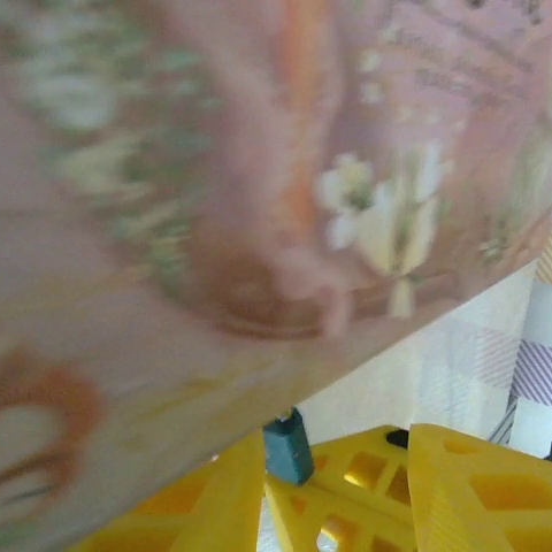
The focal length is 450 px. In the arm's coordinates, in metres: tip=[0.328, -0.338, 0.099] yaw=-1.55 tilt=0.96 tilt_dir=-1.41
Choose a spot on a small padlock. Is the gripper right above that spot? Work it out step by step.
Small padlock: pixel (289, 462)
Where the gripper would land: (124, 347)
Error right in the image ~ 0.011 m
Error up in the image ~ -0.024 m
Image right, in the arm's axes = (cos(yaw), sin(yaw)) = (cos(-1.55), sin(-1.55)) = (0.021, -1.000)
Image up, in the arm's axes = (-sin(yaw), cos(yaw)) = (1.000, 0.021)
Move = error right * image right + error up * image up = 0.011 * (0.021, -1.000) + (-0.024) * (1.000, 0.021) = (-0.024, -0.012) m
Target = tip + move = (0.328, -0.338) + (-0.024, -0.012) = (0.304, -0.350) m
Distance to move = sqrt((-0.024)**2 + (-0.012)**2) = 0.027 m
Lined up (within 0.02 m)? 0.027 >= 0.02, so no
